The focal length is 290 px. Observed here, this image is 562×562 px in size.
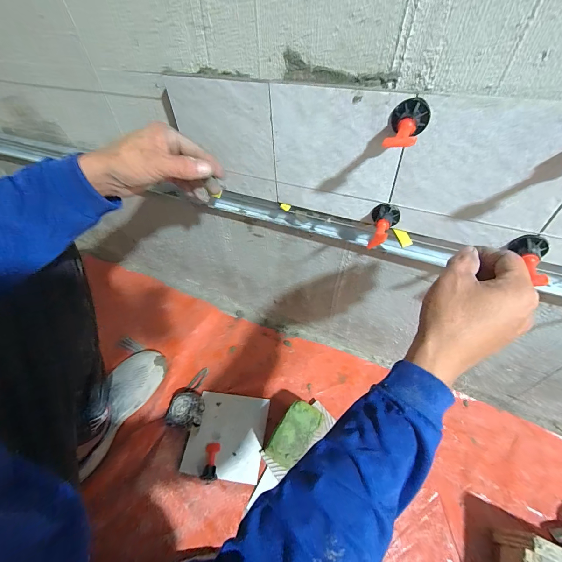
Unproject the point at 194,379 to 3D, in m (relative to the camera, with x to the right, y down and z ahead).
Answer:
(-0.196, 0.222, 0.653)

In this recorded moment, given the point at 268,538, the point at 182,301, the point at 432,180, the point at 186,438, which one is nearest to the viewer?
the point at 268,538

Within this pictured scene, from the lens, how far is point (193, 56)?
0.343 metres

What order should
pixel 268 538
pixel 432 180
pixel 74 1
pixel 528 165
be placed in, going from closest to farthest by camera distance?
pixel 268 538, pixel 528 165, pixel 432 180, pixel 74 1

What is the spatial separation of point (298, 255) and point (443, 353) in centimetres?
33.0

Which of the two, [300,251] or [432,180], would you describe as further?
[300,251]

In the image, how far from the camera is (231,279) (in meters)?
0.693

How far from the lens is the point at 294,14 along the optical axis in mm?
273

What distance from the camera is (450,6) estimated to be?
0.739 feet

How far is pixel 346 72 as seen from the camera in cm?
28.8

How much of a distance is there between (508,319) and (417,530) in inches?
17.82

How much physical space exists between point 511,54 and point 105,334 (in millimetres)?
901

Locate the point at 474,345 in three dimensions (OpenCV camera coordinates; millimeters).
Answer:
(148, 49, 220)

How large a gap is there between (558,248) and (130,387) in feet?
2.367

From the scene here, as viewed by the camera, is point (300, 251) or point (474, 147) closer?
point (474, 147)

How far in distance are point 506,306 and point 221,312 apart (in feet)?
2.064

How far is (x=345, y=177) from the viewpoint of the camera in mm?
341

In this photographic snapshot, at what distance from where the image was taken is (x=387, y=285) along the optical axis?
0.476 meters

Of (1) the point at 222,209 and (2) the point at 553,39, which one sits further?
(1) the point at 222,209

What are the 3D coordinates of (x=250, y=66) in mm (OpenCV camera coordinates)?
(-34, -240, 323)

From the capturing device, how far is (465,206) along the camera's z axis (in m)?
0.305

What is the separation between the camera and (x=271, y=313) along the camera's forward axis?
72.9 centimetres

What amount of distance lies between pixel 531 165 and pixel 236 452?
1.980 feet
